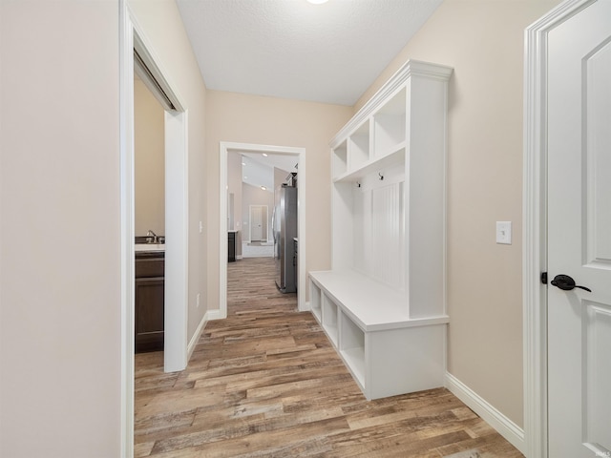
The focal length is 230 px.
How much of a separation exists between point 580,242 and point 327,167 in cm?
249

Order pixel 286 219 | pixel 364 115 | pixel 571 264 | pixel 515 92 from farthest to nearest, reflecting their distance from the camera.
1. pixel 286 219
2. pixel 364 115
3. pixel 515 92
4. pixel 571 264

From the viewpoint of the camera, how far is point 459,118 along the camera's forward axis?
157cm

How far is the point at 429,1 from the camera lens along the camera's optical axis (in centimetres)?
171

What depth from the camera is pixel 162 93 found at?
5.38 ft

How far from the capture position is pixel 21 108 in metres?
0.58

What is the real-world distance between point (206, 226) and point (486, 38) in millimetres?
2889

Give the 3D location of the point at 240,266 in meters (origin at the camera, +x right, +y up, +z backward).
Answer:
(-1.83, -1.05, -6.46)

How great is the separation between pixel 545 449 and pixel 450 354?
1.89 ft

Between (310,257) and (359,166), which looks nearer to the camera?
(359,166)

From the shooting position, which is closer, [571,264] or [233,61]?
[571,264]

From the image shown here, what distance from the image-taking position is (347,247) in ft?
10.0

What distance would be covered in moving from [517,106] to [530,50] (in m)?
0.25

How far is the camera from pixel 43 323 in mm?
641

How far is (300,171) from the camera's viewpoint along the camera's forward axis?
3.05 meters

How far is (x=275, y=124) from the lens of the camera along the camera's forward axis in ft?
9.81

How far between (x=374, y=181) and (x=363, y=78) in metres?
1.22

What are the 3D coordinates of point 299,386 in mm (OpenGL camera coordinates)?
(-45, -1156, -1689)

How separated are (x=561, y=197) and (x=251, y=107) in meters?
2.98

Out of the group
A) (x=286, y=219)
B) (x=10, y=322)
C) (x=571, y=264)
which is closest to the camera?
(x=10, y=322)

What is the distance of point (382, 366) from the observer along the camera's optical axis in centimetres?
158

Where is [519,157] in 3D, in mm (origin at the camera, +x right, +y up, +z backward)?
(1129, 375, -1217)

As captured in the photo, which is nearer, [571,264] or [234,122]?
[571,264]
